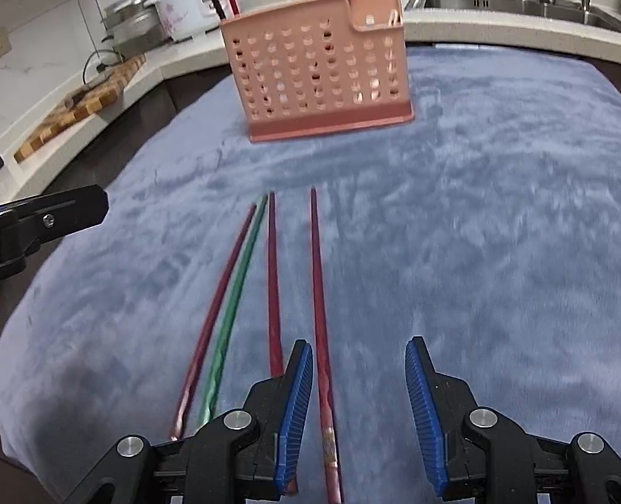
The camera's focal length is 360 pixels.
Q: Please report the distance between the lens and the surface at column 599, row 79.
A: About 37.1 centimeters.
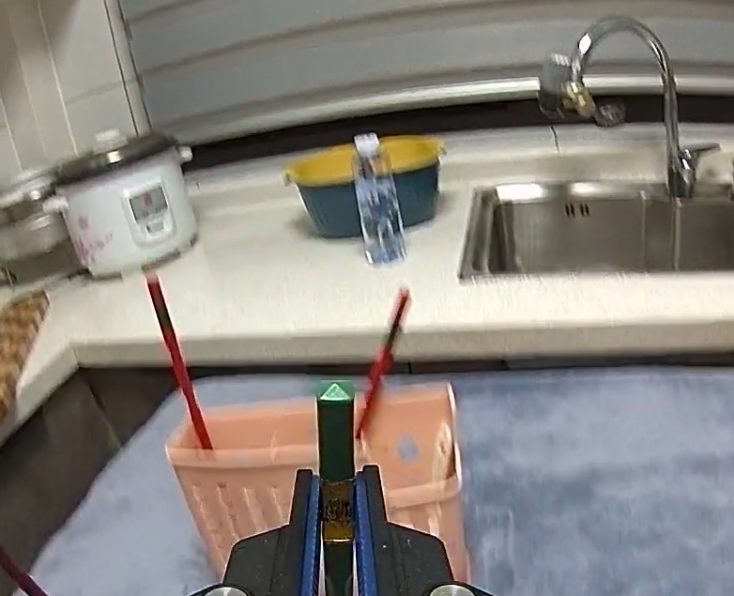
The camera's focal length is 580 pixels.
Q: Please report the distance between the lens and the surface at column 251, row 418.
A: About 39.7 centimeters.
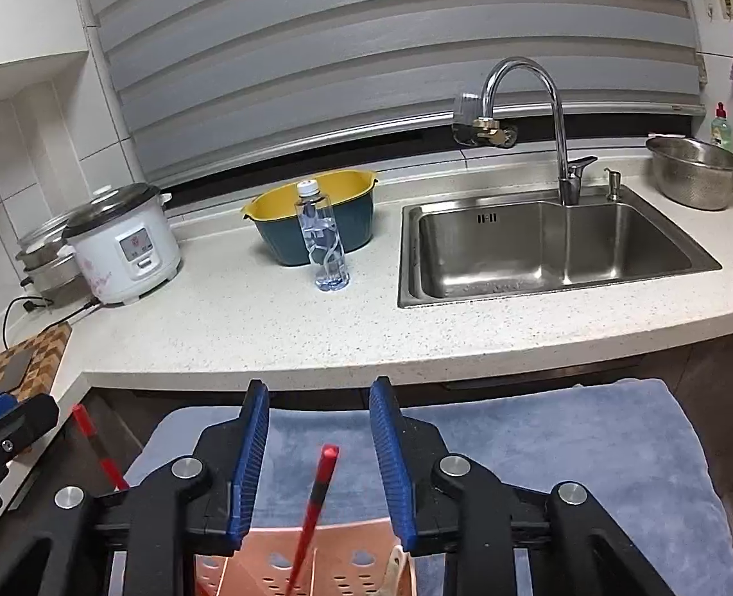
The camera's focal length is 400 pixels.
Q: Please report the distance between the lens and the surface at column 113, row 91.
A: About 88.1 centimeters.
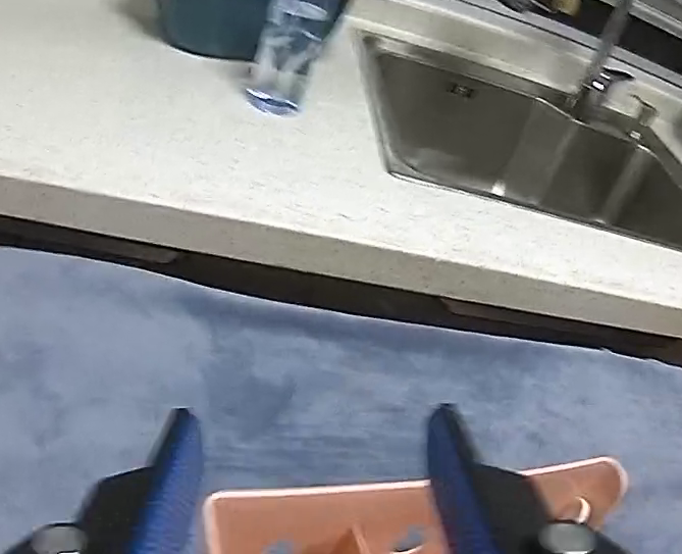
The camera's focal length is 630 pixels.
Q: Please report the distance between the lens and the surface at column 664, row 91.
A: About 106.9 centimeters.
